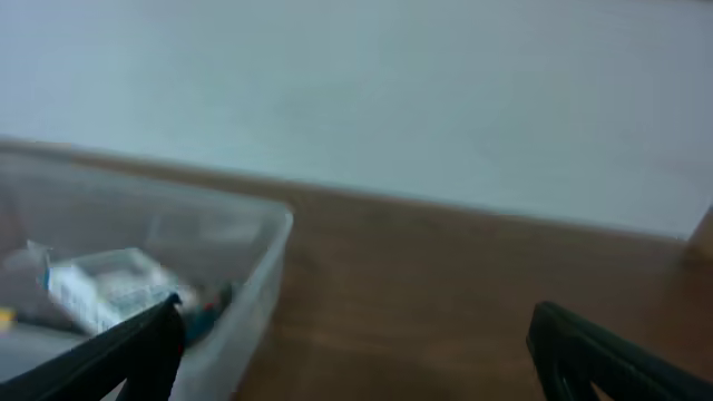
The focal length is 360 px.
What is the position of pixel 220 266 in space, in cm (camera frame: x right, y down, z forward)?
(-13.4, 6.8, 36.2)

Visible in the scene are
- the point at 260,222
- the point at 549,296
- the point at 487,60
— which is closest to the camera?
the point at 260,222

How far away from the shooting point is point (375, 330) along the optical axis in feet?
1.15

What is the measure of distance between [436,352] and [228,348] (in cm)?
19.5

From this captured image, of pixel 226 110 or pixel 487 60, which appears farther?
pixel 226 110

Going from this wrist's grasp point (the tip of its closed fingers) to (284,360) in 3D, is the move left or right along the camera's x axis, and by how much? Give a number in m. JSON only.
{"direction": "left", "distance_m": 0.058}

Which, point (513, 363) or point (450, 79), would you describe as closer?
point (513, 363)

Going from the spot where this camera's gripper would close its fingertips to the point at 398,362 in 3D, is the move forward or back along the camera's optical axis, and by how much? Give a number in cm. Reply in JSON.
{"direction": "forward", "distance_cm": 22.2}

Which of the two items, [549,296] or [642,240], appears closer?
[549,296]

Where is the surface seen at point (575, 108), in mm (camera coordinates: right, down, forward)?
(333, -135, 537)

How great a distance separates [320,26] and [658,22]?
45.7cm

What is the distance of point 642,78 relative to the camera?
0.51 metres

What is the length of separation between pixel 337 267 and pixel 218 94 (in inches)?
13.76

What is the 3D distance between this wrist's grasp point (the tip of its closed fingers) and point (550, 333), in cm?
4.8

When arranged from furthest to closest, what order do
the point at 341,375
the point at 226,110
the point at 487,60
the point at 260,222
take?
1. the point at 226,110
2. the point at 487,60
3. the point at 260,222
4. the point at 341,375

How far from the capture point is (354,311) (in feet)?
1.21

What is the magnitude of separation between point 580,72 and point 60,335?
26.58 inches

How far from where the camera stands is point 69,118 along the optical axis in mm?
629

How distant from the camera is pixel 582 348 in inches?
2.86

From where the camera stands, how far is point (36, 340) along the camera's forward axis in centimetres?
18.2

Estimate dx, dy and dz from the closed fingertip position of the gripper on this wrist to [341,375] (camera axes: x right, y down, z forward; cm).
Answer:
(-1.0, 11.2, 20.4)

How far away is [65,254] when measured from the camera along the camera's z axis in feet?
1.25

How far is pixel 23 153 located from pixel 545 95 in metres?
0.85

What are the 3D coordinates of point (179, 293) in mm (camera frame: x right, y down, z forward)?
(-150, 82, 311)

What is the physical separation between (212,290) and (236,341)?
0.354 feet

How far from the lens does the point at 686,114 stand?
0.53m

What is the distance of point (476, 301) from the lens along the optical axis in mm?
405
